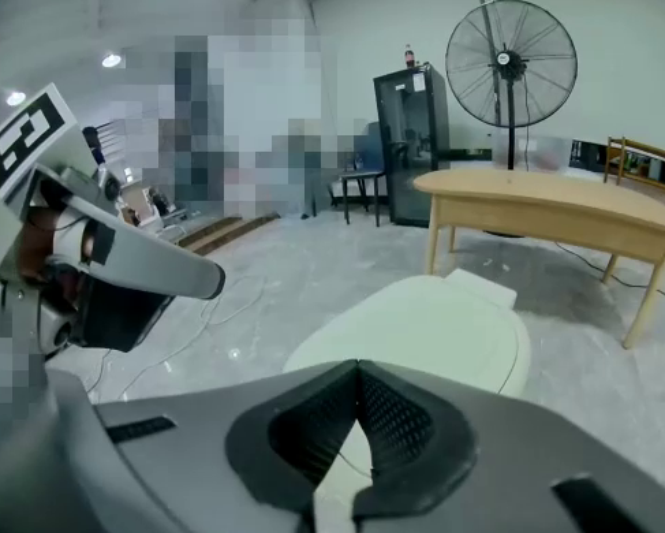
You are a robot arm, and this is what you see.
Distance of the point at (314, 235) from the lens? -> ~68.1 inches
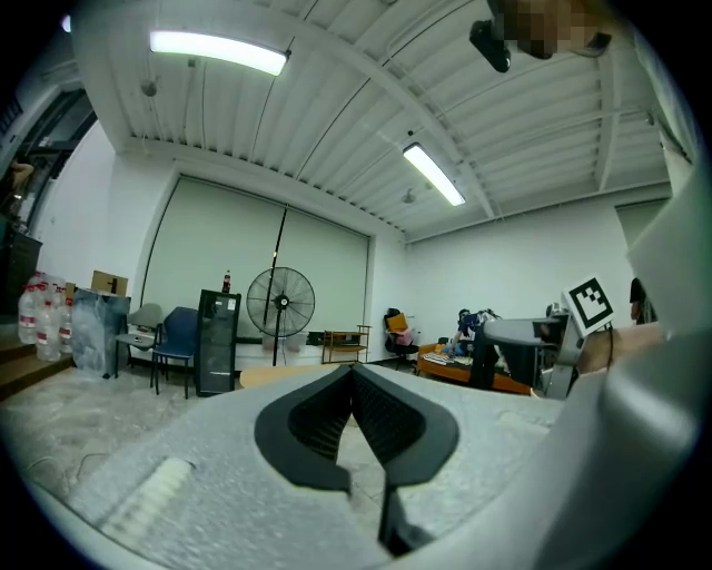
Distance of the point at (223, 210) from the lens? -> ~77.2 inches
